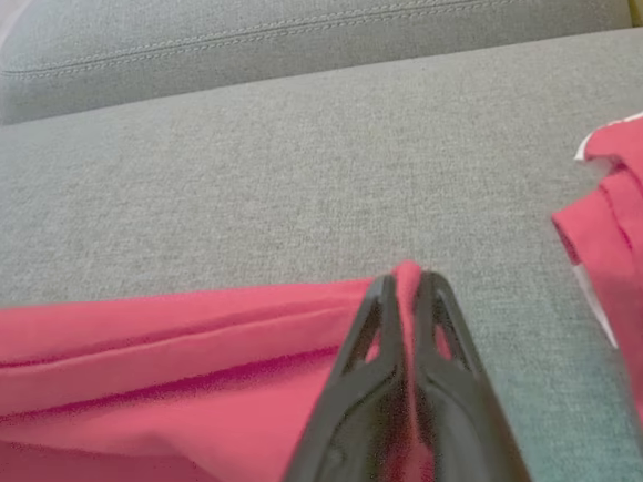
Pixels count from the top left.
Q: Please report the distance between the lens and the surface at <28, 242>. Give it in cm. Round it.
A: 23 centimeters.
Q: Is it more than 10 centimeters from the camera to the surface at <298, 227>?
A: Yes.
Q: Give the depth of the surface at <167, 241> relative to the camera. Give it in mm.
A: 213 millimeters.
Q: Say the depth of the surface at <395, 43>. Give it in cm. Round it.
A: 40 centimeters.
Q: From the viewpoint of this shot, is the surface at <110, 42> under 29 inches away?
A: Yes.
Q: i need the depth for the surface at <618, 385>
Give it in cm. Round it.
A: 13 centimeters.
